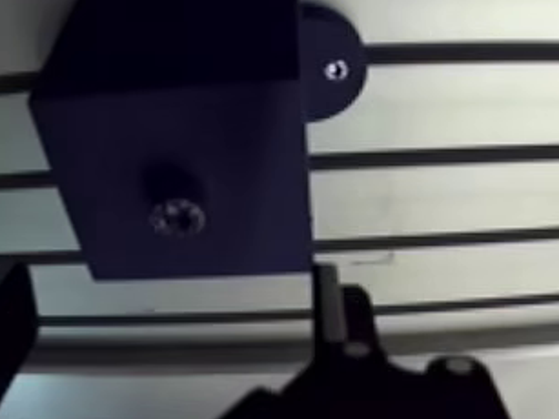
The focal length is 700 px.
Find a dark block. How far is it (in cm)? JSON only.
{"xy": [166, 102], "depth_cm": 17.9}
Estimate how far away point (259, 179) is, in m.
0.198
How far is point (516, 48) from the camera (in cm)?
25.2
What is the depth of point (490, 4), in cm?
23.4
